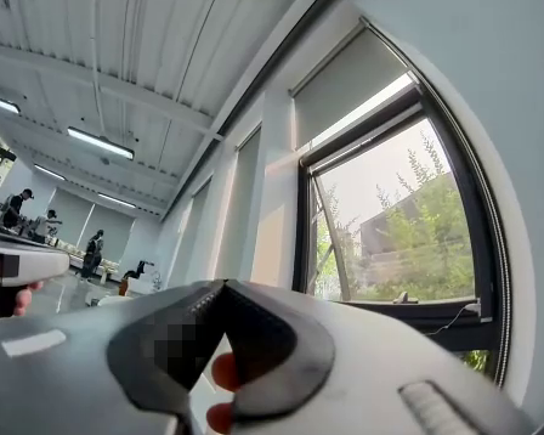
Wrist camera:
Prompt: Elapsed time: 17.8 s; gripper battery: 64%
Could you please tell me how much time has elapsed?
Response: The elapsed time is 17.8 s.

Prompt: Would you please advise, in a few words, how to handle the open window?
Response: Close it gently by its frame.

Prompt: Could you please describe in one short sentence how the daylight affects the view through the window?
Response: The daylight makes the sky outside look very bright and washed out.

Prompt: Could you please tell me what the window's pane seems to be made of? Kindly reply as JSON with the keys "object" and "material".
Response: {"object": "window pane", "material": "glass"}

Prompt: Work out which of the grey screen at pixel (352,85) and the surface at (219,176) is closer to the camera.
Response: The grey screen at pixel (352,85)

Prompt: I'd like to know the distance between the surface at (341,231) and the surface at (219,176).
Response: 124.8 centimetres

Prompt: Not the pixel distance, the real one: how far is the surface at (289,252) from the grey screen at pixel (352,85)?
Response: 89.6 centimetres

